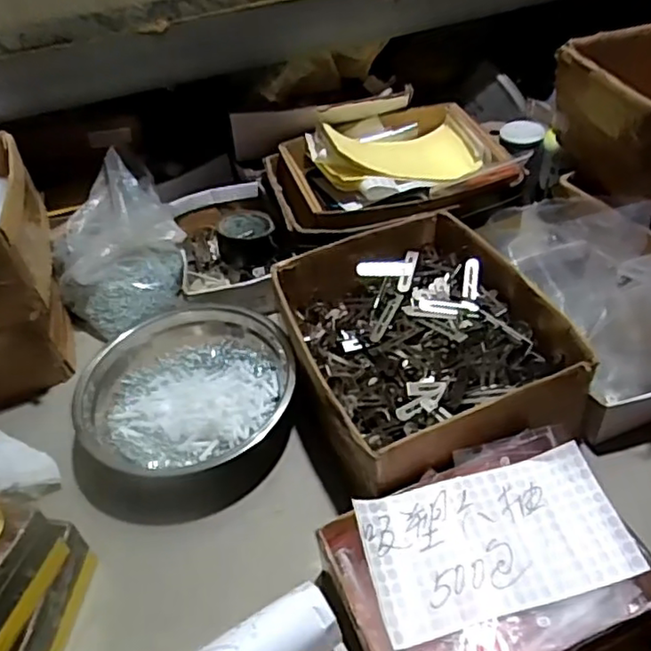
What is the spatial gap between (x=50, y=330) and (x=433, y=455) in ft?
1.672

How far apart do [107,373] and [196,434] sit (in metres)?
0.153

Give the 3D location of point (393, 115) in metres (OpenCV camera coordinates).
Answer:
(0.105, -0.326, 0.986)

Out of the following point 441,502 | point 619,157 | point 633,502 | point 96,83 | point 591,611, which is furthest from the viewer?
point 96,83

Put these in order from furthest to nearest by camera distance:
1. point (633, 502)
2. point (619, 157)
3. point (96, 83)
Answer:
1. point (96, 83)
2. point (619, 157)
3. point (633, 502)

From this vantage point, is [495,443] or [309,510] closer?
[495,443]

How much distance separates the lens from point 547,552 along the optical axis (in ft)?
1.784

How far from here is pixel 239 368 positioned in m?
0.770

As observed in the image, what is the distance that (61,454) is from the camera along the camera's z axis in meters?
0.751

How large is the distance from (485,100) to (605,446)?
1.993 feet

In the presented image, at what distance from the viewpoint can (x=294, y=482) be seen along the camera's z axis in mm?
681

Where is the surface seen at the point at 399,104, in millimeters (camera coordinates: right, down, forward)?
(114, -338, 974)

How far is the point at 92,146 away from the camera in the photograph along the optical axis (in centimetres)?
99.1

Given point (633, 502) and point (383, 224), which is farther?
point (383, 224)

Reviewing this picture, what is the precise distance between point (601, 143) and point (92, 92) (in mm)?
668

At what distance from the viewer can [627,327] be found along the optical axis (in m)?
0.691

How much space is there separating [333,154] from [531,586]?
597mm

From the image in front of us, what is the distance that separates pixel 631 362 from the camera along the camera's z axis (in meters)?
0.685

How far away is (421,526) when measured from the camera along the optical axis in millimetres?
566

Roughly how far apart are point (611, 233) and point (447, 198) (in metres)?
0.213

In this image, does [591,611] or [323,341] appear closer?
[591,611]

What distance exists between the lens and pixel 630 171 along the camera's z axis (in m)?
0.730

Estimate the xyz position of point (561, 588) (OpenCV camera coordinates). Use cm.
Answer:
(19.5, 21.7, 52.6)
